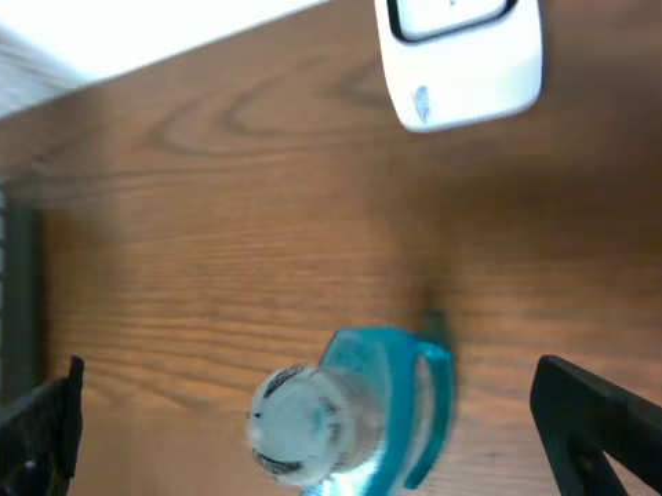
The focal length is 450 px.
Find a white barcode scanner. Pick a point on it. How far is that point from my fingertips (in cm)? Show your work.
Where the fingertips would meet: at (291, 410), depth ~ 9.5 cm
White barcode scanner: at (459, 43), depth ~ 25.4 cm
Ahead = object depth - fingertip depth = 25.4 - 9.5 = 15.9 cm
Right of the fingertips ~ 9.6 cm
Down from the fingertips ~ -15.1 cm
Total distance = sqrt(ahead**2 + right**2 + down**2) = sqrt(15.9**2 + 9.6**2 + (-15.1)**2) = 23.9 cm
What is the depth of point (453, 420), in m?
0.26
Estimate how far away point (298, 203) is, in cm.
34.7
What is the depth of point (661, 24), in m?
0.28
